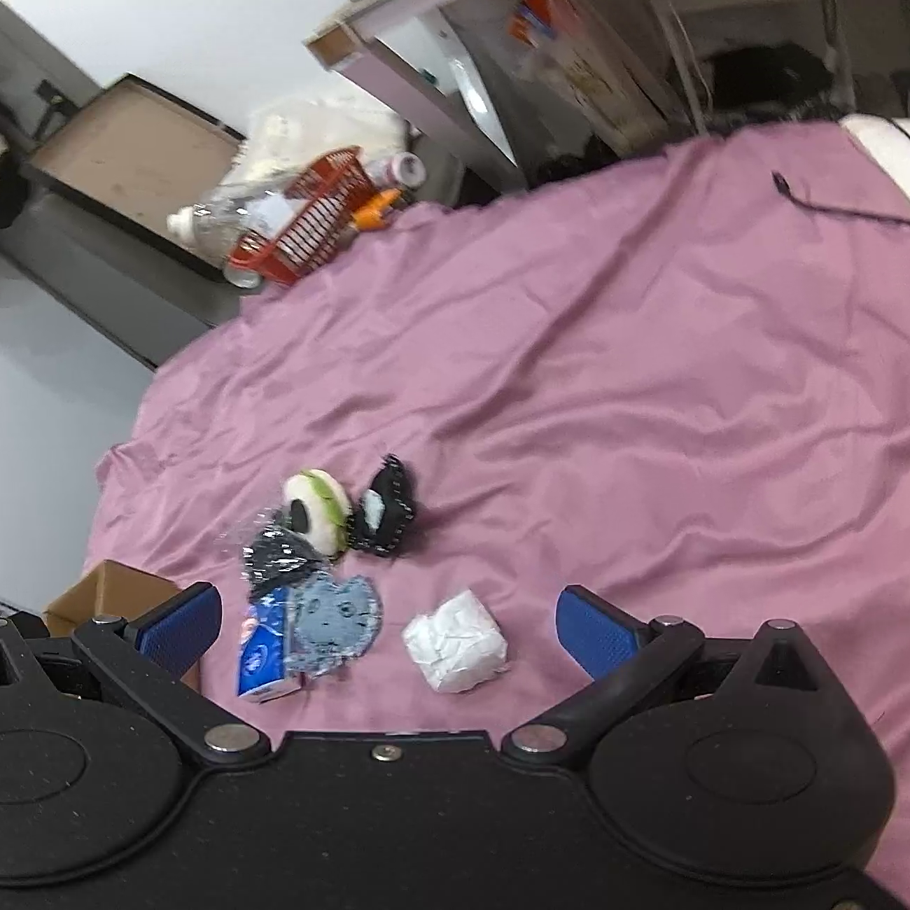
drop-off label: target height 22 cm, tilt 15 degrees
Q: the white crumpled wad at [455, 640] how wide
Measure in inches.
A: 1.7 inches
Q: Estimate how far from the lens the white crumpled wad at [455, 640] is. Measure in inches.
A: 9.1 inches
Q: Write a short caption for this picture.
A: An open gripper hovers above a handful of small objects on a rumpled pink sheet.
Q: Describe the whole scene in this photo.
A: A black gripper with blue-padded fingers is held over a wrinkled pink cloth. A few small items lie in front of it, including soft felt-like pieces, a blue packet and some crumpled white material. Behind the cloth is a cluttered area with a basket, a clear bottle and the legs of some furniture.
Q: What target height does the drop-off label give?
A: The label gives a target height of 22 cm.
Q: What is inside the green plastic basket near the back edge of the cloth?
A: The plastic basket there is red, not green, and it seems to hold something white.
